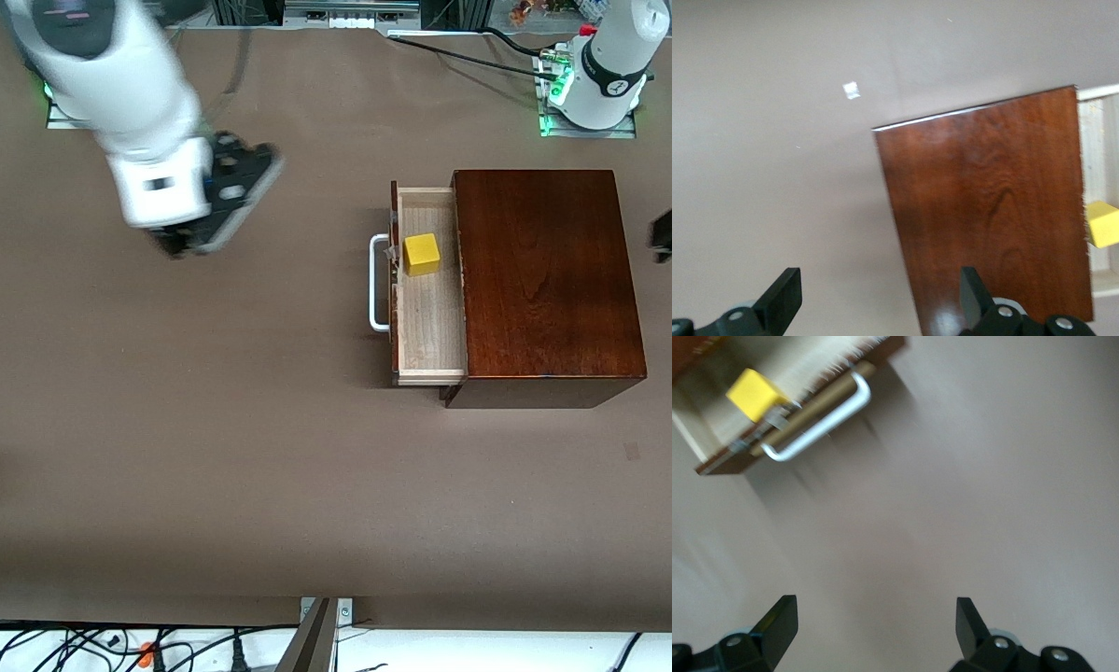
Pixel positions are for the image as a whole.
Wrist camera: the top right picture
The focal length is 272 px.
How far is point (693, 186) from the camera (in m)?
0.614
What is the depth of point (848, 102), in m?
0.551
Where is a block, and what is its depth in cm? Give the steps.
Position in the image: (1103, 224)
Edge pixels: (1101, 201), (1101, 247)
Size in pixels = 247 - 201 = 46 px
Physical size: about 7.5 cm
Depth = focal length * physical size / size in pixels = 272 * 7.5 / 46 = 44.3 cm
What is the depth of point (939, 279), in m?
0.392
